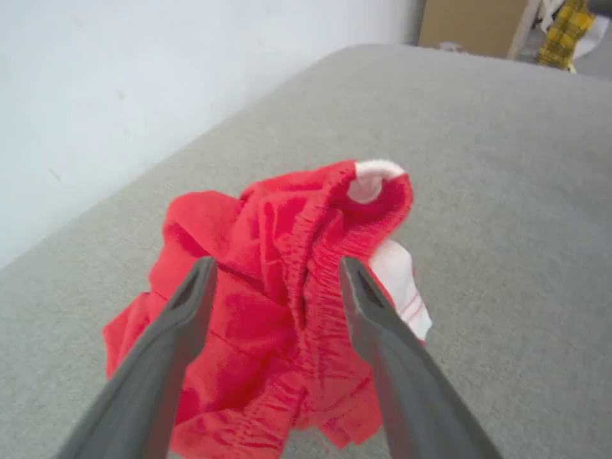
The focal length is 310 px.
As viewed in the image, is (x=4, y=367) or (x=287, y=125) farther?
(x=287, y=125)

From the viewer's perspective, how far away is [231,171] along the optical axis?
349 mm

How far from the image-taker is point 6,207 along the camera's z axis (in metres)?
0.345

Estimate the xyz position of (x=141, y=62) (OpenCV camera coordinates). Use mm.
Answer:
(-210, -214, 384)

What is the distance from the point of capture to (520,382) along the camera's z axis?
7.11 inches

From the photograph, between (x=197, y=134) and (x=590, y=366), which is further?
(x=197, y=134)

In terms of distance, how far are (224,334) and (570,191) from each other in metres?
0.315

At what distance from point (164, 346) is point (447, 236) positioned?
0.233m

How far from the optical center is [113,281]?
0.816 feet

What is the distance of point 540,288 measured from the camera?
0.220 meters

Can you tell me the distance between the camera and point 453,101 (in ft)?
1.361

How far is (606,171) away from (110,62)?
0.540 m

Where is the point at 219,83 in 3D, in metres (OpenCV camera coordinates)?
(-0.135, -0.230, 0.484)

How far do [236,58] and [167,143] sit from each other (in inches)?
6.81

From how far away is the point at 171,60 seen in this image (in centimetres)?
41.2

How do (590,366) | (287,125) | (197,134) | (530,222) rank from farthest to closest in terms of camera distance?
(197,134) → (287,125) → (530,222) → (590,366)

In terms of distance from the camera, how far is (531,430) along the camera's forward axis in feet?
0.541

